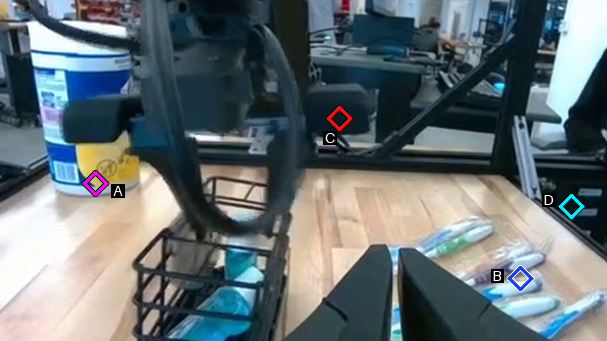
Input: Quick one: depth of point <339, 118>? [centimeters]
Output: Around 27.9 cm.
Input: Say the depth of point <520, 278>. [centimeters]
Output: Around 44.8 cm.
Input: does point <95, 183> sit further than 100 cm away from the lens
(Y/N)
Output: N.
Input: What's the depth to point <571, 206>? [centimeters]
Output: Around 81.7 cm.
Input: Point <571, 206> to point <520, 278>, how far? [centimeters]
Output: Around 47.4 cm.
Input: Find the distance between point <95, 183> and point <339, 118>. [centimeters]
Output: Around 45.3 cm.
